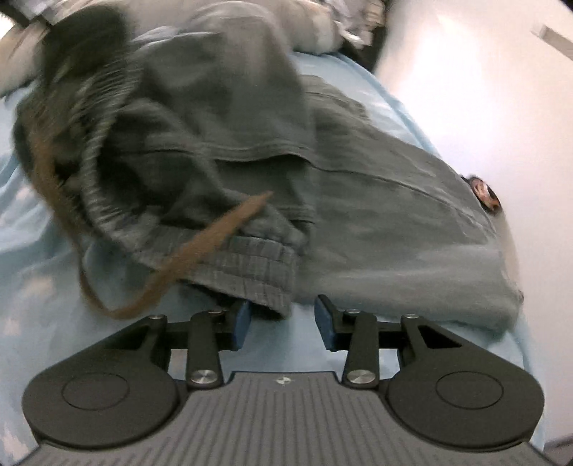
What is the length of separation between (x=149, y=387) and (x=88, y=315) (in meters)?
0.13

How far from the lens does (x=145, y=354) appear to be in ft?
0.20

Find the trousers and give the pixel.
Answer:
[322,179]

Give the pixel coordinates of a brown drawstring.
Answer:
(201, 247)

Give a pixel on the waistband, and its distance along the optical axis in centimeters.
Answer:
[258, 276], 14.9 centimeters

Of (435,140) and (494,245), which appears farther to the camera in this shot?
(435,140)

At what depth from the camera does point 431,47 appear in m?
1.21

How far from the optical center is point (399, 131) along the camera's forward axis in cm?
37.3

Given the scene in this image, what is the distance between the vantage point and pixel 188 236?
14.8 cm

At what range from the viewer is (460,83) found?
1.06 m

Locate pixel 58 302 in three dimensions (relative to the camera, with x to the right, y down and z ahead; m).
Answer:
(-0.151, 0.047, 0.129)

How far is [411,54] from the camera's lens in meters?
1.42

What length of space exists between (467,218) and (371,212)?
11.4 centimetres

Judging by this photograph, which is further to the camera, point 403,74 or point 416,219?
point 403,74

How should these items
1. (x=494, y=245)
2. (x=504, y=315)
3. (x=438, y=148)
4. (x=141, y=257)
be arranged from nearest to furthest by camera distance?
(x=141, y=257) → (x=504, y=315) → (x=494, y=245) → (x=438, y=148)

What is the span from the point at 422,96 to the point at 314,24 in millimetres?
1294

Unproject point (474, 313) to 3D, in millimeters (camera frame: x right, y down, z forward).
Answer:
(158, 66, 170)

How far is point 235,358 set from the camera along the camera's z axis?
142 mm

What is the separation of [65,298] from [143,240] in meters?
0.08

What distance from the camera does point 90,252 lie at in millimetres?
150
